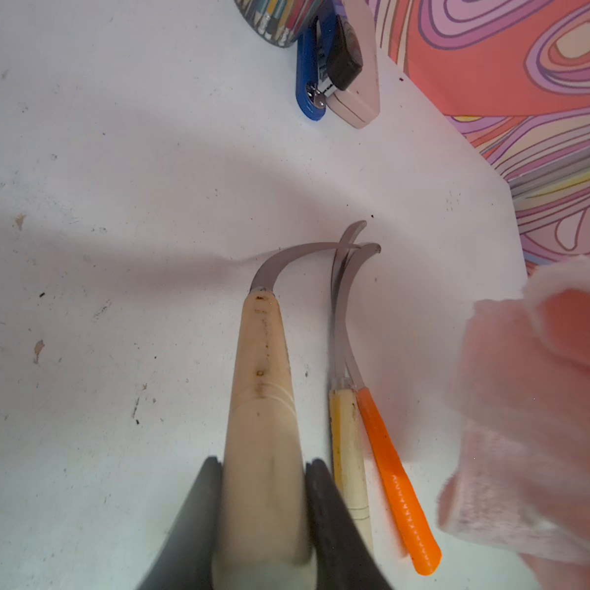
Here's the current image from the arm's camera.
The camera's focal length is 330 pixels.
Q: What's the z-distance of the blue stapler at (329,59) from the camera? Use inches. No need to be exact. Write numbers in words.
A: Twelve inches
